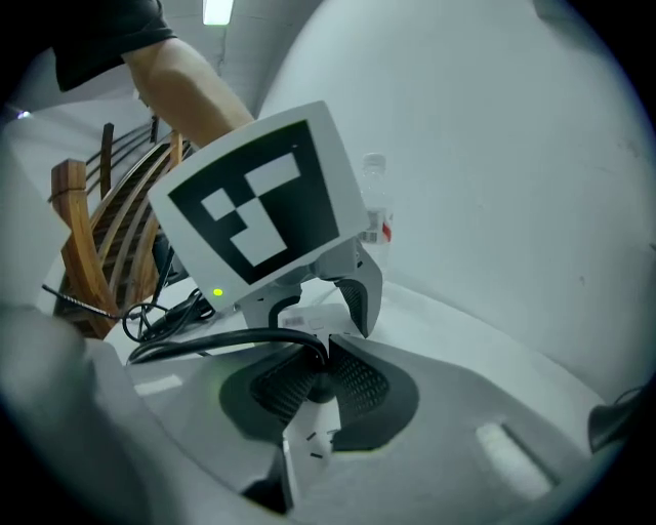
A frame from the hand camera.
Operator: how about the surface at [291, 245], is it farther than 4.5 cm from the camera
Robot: yep
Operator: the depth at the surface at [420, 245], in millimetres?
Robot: 272 mm
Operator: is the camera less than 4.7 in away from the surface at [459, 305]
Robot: nope
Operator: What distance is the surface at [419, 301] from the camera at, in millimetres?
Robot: 252 mm
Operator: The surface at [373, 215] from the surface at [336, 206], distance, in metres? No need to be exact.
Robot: 0.13 m
